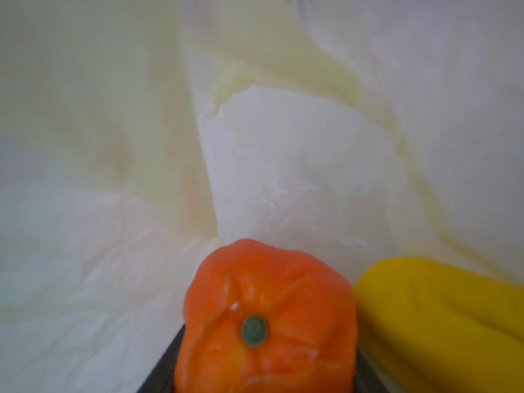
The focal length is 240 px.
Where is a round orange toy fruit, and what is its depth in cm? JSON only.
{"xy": [270, 340], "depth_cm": 6.4}
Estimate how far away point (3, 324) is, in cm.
15.5
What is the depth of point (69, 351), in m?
0.14
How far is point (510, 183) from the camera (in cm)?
15.4
